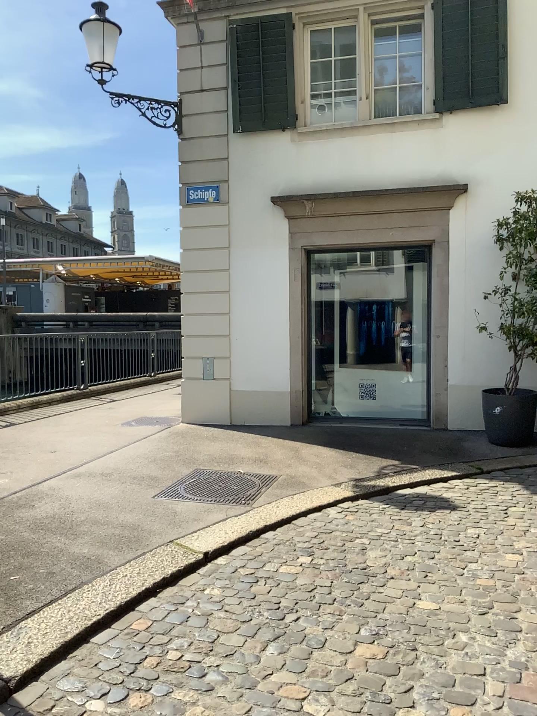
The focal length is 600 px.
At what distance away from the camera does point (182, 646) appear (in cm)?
268

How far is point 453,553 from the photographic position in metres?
3.50

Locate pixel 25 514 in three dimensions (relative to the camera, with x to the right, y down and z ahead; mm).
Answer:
(-1665, 1081, 4070)

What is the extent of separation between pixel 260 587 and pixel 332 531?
920 millimetres

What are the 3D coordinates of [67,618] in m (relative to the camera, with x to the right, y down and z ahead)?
(-0.99, 1.28, 2.91)

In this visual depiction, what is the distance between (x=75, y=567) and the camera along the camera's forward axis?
3361 millimetres

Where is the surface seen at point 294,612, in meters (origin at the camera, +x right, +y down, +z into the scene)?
(0.12, 1.26, 2.93)

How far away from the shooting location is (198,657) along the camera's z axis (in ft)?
8.50

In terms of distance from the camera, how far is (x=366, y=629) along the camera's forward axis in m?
2.74

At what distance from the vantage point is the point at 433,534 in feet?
12.6

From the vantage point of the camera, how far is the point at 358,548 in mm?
3689

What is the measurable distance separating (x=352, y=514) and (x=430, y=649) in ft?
5.79

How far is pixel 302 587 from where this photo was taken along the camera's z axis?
3197mm

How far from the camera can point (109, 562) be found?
3439 millimetres
